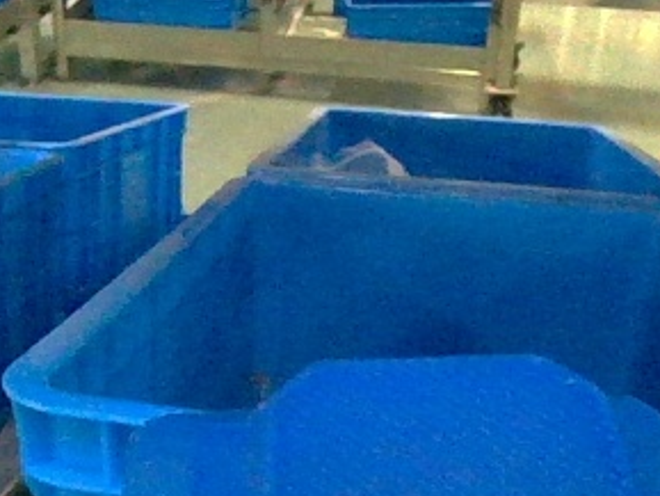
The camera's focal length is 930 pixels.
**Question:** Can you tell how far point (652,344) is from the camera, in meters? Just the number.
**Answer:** 0.632

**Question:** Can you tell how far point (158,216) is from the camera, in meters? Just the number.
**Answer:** 1.051

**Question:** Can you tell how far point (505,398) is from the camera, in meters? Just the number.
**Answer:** 0.072

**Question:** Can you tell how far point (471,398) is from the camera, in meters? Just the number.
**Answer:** 0.071

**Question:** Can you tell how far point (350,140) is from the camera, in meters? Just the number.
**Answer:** 1.119

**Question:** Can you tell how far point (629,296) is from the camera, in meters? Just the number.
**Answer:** 0.660

